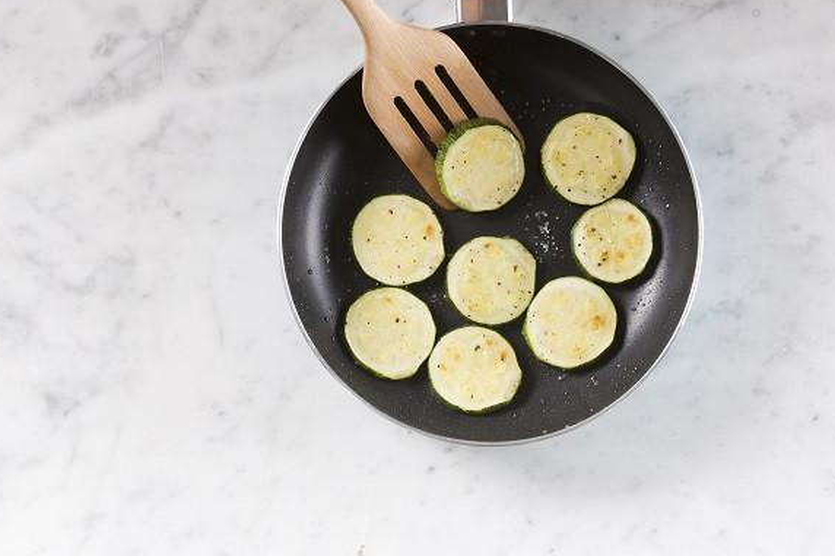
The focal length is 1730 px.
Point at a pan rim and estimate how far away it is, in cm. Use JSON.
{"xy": [663, 348], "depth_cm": 96.9}
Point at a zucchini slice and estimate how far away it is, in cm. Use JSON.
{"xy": [481, 165], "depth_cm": 97.9}
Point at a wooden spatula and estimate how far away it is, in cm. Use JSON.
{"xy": [408, 70], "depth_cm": 98.1}
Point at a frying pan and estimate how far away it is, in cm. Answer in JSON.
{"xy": [530, 216], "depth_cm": 100.1}
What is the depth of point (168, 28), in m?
1.03
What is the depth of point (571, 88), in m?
1.01
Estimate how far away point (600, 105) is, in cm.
100.6
